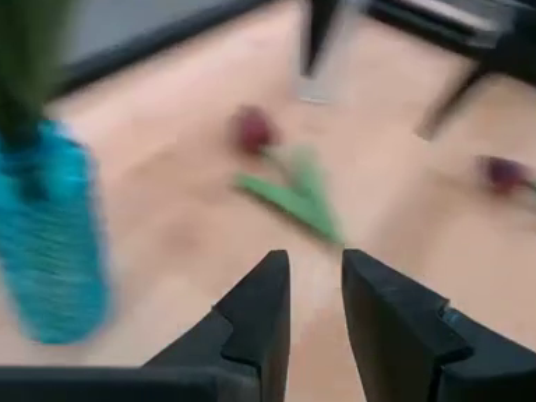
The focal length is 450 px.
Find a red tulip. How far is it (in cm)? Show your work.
Position in the image: (253, 131)
Opposite edges: (239, 112), (265, 150)
Span in the image = √((265 - 239)² + (150 - 112)²) = 46 px
Real span ≈ 4.4 cm
Depth = focal length × real span / span in the image = 450 × 4.4 / 46 = 43.0 cm
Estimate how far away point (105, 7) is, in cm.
235.6
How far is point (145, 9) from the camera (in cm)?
242.4
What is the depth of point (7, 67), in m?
0.155
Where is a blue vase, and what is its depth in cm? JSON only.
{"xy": [30, 186], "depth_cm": 19.0}
